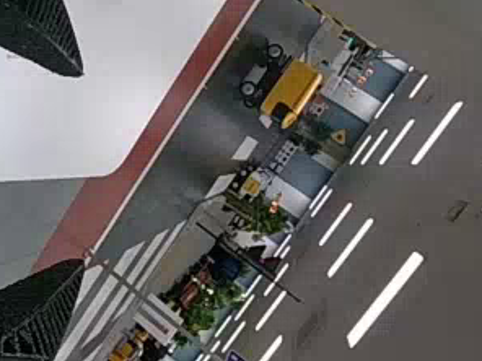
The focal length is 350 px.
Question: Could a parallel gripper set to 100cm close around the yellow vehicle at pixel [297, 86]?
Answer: Yes.

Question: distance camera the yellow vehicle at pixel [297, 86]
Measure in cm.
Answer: Around 404.5cm.

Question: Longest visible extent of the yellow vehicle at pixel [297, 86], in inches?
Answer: Around 27.5in.

